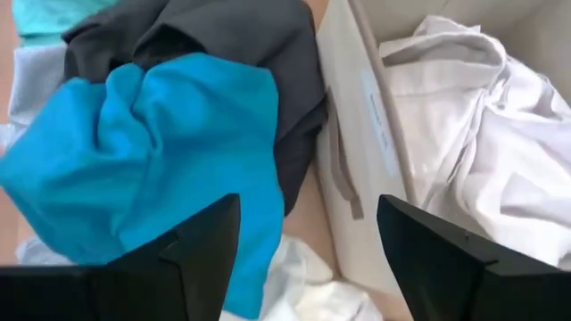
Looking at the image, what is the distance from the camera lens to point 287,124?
328mm

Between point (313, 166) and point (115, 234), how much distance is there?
0.255m

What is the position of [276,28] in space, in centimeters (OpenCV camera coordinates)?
(-1.1, -13.9, 30.3)

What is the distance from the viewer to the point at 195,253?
2.59 inches

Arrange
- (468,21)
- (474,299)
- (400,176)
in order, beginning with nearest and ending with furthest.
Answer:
(474,299), (400,176), (468,21)

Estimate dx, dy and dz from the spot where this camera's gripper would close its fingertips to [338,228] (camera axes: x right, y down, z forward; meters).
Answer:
(0.054, 0.065, 0.252)

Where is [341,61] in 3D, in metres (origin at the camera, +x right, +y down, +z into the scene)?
(0.054, -0.098, 0.288)

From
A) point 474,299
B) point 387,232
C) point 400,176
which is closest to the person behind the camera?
point 474,299

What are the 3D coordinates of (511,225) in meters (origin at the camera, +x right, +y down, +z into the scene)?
(0.197, 0.056, 0.252)

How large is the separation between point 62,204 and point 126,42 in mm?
162

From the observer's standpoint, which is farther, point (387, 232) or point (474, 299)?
point (387, 232)

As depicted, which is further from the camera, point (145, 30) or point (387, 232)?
point (145, 30)

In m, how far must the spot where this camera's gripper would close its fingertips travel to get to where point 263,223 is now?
0.186

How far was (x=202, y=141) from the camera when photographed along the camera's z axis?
0.277 metres

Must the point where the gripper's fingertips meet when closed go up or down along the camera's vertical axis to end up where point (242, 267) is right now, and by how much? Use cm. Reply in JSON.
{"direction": "down", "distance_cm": 7.9}

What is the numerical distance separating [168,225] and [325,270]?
0.211m

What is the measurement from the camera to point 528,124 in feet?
1.009

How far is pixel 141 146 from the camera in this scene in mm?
246

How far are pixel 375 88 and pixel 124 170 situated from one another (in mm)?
216

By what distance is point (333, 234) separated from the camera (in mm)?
387

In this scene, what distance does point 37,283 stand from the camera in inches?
1.37

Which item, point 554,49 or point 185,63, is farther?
point 554,49

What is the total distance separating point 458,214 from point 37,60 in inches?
18.98

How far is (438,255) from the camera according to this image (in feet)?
0.240

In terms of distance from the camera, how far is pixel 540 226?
248 millimetres

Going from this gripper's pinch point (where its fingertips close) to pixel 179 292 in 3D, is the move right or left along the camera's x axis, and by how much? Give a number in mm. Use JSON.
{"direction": "left", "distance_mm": 32}

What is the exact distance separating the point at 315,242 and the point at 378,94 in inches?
9.11
